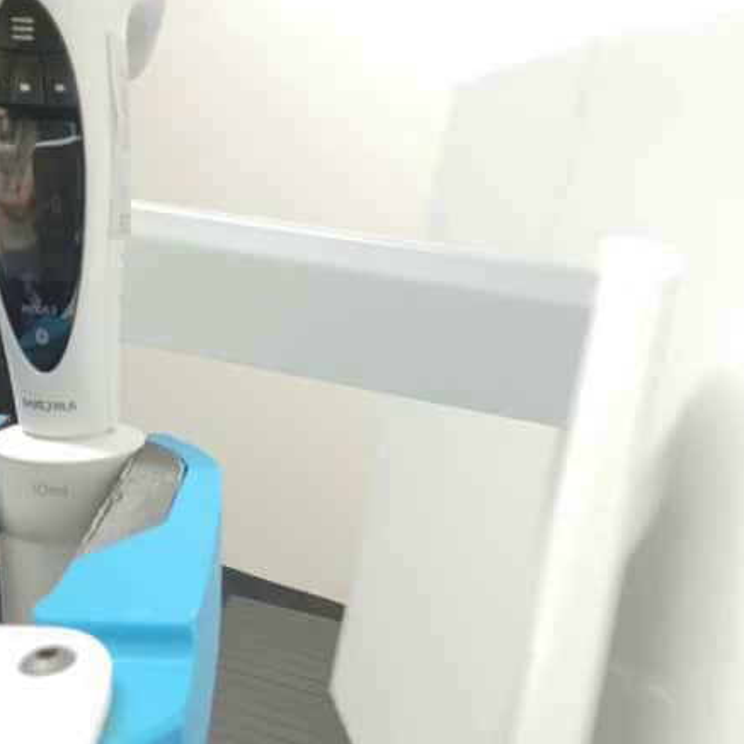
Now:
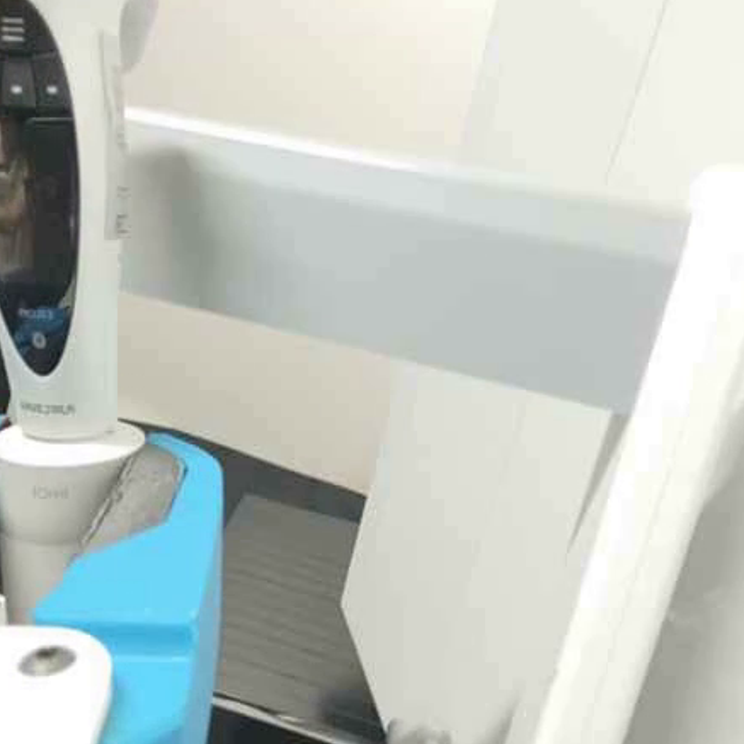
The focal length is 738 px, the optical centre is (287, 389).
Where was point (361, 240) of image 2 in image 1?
[344, 297]
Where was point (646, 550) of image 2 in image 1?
[590, 538]
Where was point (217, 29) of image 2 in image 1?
[199, 172]
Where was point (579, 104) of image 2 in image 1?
[516, 210]
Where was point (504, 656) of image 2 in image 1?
[489, 700]
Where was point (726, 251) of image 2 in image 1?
[627, 293]
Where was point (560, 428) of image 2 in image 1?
[522, 477]
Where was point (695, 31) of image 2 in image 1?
[600, 147]
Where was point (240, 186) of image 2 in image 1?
[246, 258]
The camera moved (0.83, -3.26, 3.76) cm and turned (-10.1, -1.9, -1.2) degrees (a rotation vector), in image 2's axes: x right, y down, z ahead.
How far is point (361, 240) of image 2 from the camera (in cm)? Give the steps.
In image 1: (344, 297)
Lens distortion: small
Corrected for the turn = (344, 297) rotated by (10.1, 1.9, 1.2) degrees = (375, 161)
Parallax in y = 161 − 240 = -79 px
Pixels from centre = 161 − 389 = -228 px
Depth = (focal length × move down − pixels from centre × move ahead) ÷ parallax = (738 × (-3.26) − (-228) × 3.76) ÷ (-79) = (-2405.88 − (-857.28)) ÷ (-79) = -1548.6 ÷ (-79) = 19.6 cm
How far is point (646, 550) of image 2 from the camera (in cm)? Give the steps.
In image 1: (590, 538)
Lens distortion: small
Corrected for the turn = (590, 538) rotated by (10.1, 1.9, 1.2) degrees = (611, 414)
Parallax in y = 414 − 550 = -136 px
Pixels from centre = 414 − 389 = 25 px
Depth = (focal length × move down − pixels from centre × move ahead) ÷ parallax = (738 × (-3.26) − 25 × 3.76) ÷ (-136) = (-2405.88 − 94) ÷ (-136) = -2499.88 ÷ (-136) = 18.4 cm
